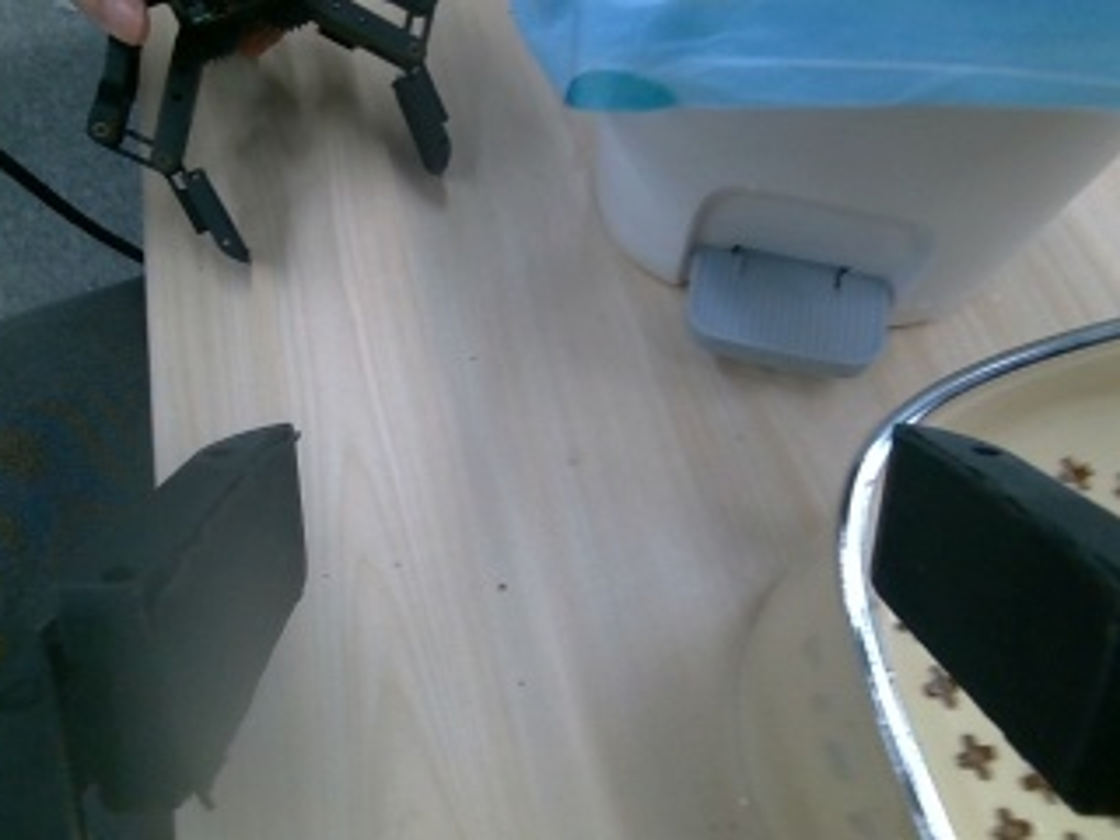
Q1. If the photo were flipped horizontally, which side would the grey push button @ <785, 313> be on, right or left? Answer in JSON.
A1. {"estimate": "left"}

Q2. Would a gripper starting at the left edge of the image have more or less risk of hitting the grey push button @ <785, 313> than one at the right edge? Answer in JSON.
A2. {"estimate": "less"}

